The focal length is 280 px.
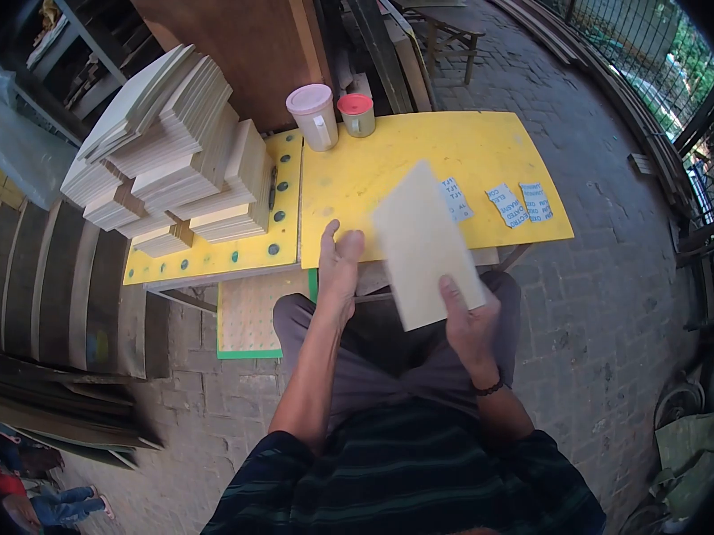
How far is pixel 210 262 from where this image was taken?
1.880ft

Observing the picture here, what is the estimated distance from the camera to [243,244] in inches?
22.50

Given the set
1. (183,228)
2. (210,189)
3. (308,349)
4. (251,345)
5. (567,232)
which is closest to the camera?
(308,349)

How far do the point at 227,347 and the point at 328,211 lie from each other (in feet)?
2.084

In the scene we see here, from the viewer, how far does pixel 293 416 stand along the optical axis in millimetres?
331

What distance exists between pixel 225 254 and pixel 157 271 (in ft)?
0.775

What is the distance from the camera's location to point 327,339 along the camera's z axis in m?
0.362

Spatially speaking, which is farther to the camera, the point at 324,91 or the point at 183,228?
the point at 183,228

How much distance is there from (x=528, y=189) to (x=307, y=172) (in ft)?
1.695

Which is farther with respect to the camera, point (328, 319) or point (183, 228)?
point (183, 228)

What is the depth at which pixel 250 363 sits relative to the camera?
3.422 ft

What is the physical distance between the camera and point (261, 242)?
564 mm

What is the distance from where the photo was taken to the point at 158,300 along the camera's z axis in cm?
102.3

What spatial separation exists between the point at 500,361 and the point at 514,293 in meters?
0.155

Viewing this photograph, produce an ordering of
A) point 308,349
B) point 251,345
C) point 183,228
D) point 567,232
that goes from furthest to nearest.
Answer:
point 251,345 > point 183,228 > point 567,232 > point 308,349

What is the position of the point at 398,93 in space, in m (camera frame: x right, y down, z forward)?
(0.103, -0.422, 0.565)

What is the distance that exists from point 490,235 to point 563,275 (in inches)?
31.92

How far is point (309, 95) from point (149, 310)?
1.144m

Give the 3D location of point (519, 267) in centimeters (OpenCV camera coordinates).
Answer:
(69.1, -0.1, 102.5)

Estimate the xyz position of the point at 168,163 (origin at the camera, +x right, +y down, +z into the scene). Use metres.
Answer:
(-0.283, -0.158, 0.321)

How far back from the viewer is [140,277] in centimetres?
59.5

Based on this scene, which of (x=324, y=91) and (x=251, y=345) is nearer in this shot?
(x=324, y=91)

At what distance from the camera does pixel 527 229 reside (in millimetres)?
489
